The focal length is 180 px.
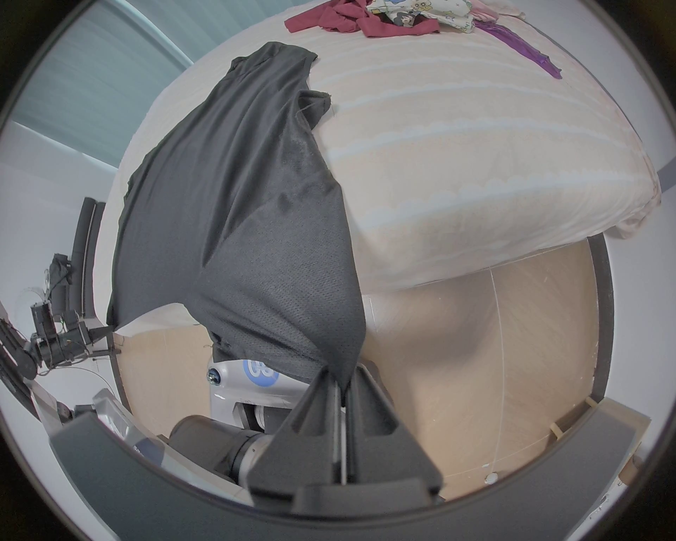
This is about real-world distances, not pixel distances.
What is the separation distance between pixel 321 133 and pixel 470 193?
0.538ft

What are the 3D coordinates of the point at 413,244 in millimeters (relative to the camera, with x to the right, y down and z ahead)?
(71, -24, 163)

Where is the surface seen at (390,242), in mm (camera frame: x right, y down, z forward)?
(48, -25, 162)

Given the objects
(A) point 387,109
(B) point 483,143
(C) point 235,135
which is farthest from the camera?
(C) point 235,135

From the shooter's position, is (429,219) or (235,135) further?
(235,135)

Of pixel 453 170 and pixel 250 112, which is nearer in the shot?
pixel 453 170

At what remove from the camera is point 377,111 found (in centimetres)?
15.9

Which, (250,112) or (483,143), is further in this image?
(250,112)

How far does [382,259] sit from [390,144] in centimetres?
11.4

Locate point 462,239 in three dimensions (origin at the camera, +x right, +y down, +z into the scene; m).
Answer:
(0.121, -0.030, 0.154)

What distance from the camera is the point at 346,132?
0.537 ft

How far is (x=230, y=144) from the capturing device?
0.595 ft

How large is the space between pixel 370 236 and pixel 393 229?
0.069ft

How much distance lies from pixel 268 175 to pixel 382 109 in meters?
0.14

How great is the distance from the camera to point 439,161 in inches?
5.48

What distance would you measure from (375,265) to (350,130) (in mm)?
145

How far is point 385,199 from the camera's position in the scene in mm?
149

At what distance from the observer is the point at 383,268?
187mm

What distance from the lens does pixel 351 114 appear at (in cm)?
16.6

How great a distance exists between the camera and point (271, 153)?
0.16m

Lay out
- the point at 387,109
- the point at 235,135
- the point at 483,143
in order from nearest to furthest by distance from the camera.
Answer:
the point at 483,143 → the point at 387,109 → the point at 235,135

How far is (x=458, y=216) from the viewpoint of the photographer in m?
0.14

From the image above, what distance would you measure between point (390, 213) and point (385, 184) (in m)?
0.03
